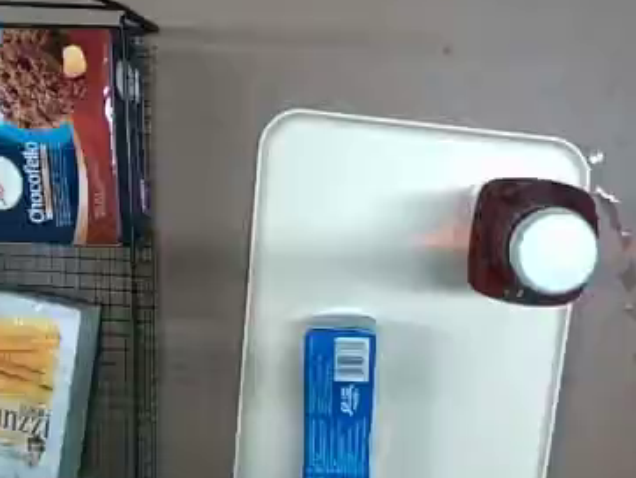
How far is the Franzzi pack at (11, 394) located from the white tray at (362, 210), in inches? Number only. 12.4
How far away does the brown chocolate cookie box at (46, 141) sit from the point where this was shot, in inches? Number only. 20.9
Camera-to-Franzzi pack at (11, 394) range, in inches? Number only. 22.1
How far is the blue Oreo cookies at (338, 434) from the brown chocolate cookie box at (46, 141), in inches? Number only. 12.0
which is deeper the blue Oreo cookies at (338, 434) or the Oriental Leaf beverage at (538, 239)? blue Oreo cookies
